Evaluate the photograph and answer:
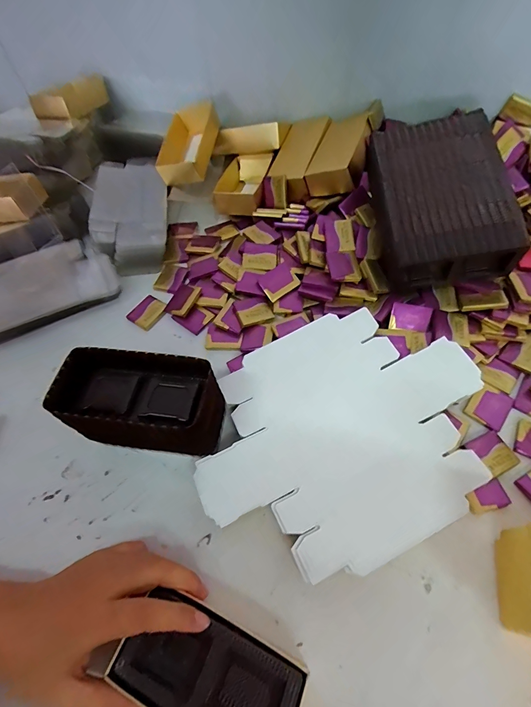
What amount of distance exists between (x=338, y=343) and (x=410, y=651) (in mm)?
233

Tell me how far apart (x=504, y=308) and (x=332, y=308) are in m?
0.159

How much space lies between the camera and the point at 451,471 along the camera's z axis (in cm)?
26.6

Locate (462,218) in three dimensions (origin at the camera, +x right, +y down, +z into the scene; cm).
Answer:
(17.8, -12.2, 31.0)

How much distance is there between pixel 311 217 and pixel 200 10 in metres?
0.338

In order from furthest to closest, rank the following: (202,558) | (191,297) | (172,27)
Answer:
(172,27)
(191,297)
(202,558)

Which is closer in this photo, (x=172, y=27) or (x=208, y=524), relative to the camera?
(x=208, y=524)

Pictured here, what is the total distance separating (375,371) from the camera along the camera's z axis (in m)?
0.309

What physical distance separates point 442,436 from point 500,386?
0.097 meters

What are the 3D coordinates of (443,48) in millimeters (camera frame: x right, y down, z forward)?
(205, -351, 394)

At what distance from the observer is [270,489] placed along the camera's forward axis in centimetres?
27.2

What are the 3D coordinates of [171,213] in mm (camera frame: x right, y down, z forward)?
(-128, -192, 470)

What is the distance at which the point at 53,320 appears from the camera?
0.395 meters

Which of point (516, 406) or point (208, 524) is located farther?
point (516, 406)

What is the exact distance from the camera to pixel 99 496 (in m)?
0.298

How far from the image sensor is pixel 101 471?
309 millimetres

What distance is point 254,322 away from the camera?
14.68 inches

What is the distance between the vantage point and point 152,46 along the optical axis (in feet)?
1.462

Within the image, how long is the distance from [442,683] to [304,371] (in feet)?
0.772

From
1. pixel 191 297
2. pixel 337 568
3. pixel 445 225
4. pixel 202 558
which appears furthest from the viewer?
pixel 191 297

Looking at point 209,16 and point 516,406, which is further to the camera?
point 209,16

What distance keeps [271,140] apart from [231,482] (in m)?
0.436

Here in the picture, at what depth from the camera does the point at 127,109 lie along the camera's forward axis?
0.541m
